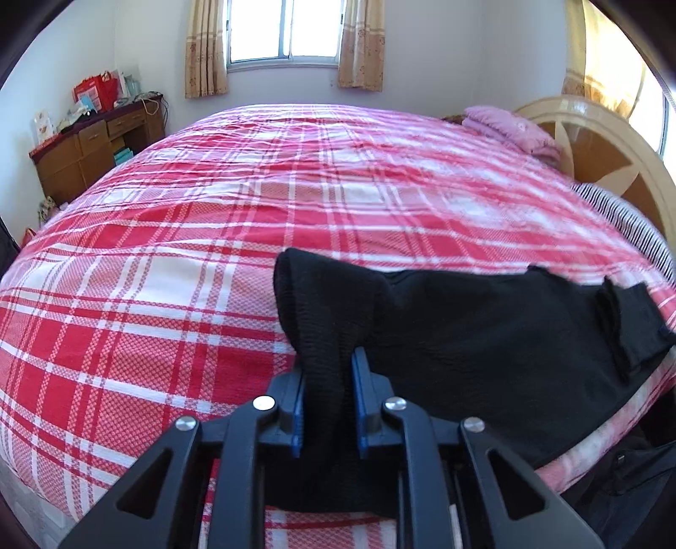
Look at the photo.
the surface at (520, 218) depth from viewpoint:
310 mm
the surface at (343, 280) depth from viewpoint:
138 mm
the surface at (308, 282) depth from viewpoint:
128 mm
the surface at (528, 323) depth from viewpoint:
149 mm
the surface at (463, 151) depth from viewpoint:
574 mm
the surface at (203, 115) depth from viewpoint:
1686 mm
